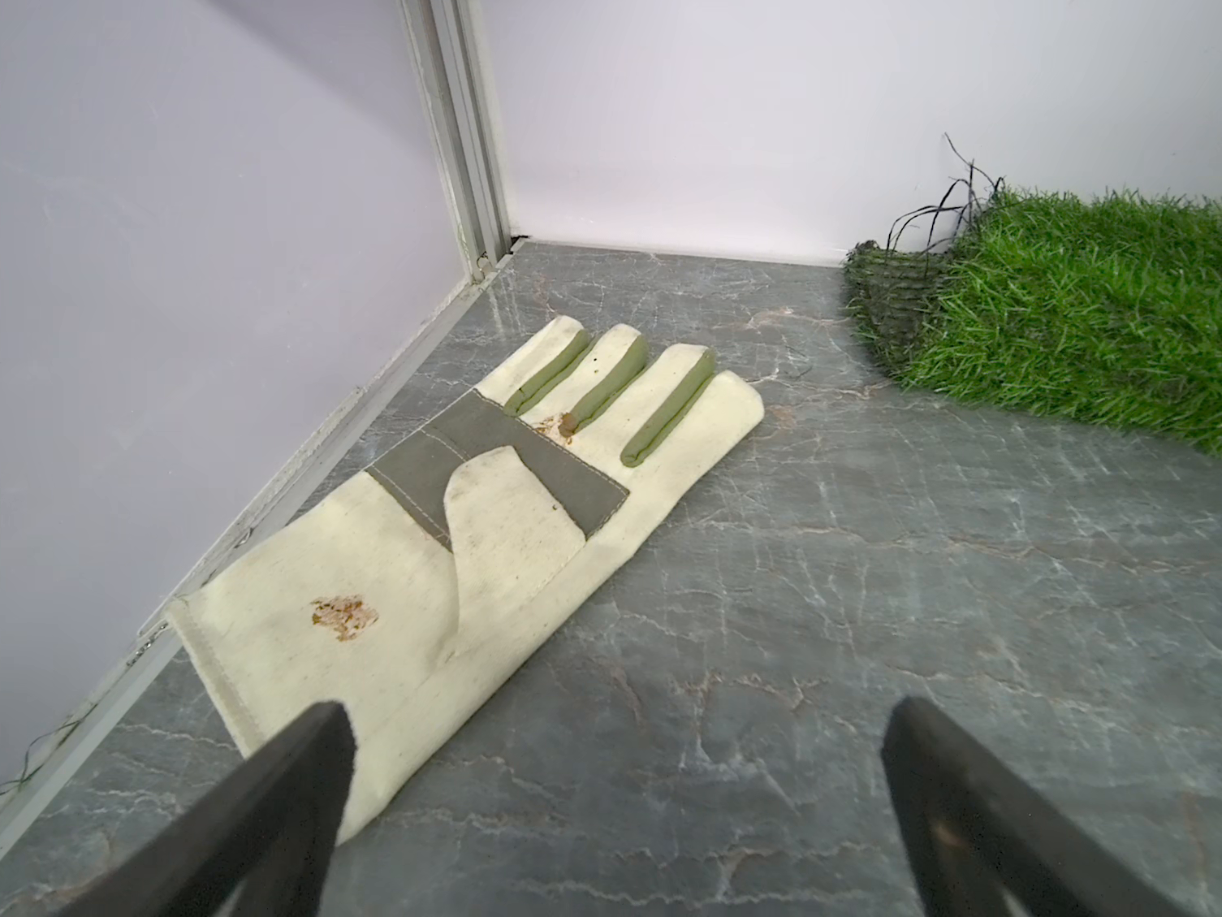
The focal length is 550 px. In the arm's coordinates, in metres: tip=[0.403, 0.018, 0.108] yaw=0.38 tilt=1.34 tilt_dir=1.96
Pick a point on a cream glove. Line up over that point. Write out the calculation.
Cream glove: pixel (494, 533)
Where the gripper would land: (626, 884)
Error right in the image ≈ -0.052 m
Error up in the image ≈ 0.112 m
Image right, in the arm's axes = (cos(yaw), sin(yaw)) = (cos(0.38), sin(0.38)) = (0.929, 0.371)
Image up, in the arm's axes = (-sin(yaw), cos(yaw)) = (-0.371, 0.929)
Move = error right × image right + error up × image up = -0.052 × (0.929, 0.371) + 0.112 × (-0.371, 0.929) = (-0.090, 0.085) m
Goal = tip + move = (0.403, 0.018) + (-0.090, 0.085) = (0.313, 0.103) m
Length of the move = √((-0.090)² + 0.085²) = 0.124 m
Already lined up (within 0.02 m)? 0.124 ≥ 0.02, so no
